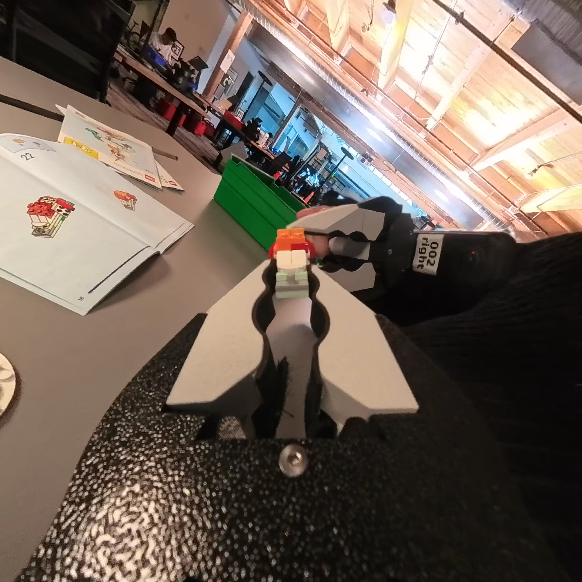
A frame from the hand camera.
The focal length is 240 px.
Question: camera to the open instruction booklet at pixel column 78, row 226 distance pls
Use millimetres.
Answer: Roughly 205 millimetres.

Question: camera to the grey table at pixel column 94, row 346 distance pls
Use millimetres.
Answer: Roughly 162 millimetres.

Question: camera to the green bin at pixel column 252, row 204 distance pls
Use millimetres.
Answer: Roughly 510 millimetres.

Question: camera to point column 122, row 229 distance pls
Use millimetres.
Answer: Roughly 248 millimetres.

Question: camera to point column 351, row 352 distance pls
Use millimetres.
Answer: Roughly 79 millimetres.

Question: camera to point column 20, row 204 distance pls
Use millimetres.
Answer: Roughly 185 millimetres.

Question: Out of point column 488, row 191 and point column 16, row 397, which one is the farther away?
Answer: Point column 488, row 191 is the farther one.

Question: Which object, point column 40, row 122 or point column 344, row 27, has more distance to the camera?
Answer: Point column 344, row 27 is further away.

